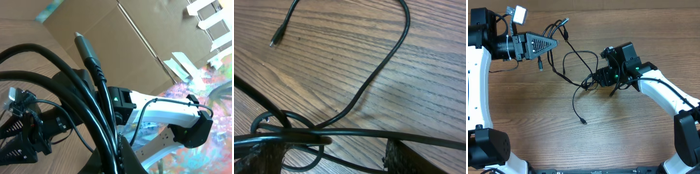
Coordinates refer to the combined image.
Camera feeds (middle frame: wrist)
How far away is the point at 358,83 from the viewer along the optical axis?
0.18m

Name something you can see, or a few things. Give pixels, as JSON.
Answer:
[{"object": "knot", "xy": [287, 126]}]

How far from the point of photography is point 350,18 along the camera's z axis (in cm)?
19.3

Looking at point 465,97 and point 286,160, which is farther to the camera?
point 286,160

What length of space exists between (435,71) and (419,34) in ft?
0.14

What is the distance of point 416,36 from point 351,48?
71 millimetres

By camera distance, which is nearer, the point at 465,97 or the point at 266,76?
the point at 465,97

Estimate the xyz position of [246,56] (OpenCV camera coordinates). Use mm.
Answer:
(-161, -48, 229)

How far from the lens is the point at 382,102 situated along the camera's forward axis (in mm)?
173

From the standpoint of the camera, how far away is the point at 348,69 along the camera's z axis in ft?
0.61

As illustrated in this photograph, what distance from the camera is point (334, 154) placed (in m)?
0.18

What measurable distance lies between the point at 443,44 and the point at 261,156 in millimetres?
181

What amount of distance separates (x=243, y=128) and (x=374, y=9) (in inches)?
9.43

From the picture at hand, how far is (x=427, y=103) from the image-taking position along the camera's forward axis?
0.16 meters

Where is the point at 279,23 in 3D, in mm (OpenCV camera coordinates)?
(-103, -93, 220)

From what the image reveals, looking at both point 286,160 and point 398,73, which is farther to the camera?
point 286,160

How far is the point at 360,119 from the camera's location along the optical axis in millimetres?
176

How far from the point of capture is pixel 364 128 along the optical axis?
0.570 feet
